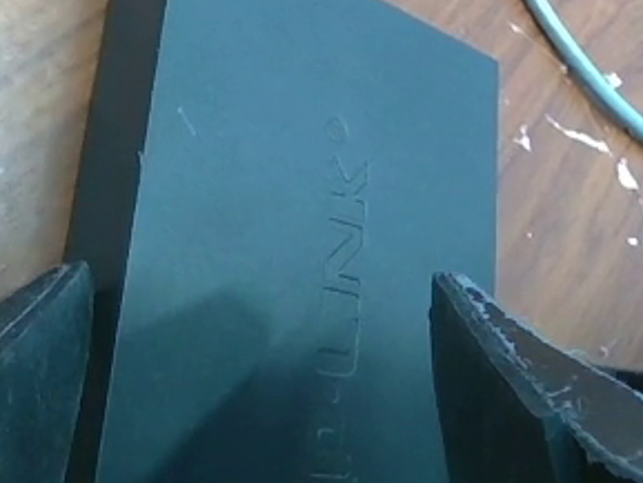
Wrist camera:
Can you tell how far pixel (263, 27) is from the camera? 17.3 cm
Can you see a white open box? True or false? False
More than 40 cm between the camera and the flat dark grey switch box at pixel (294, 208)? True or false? False
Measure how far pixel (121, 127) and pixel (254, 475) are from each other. 6.7 cm
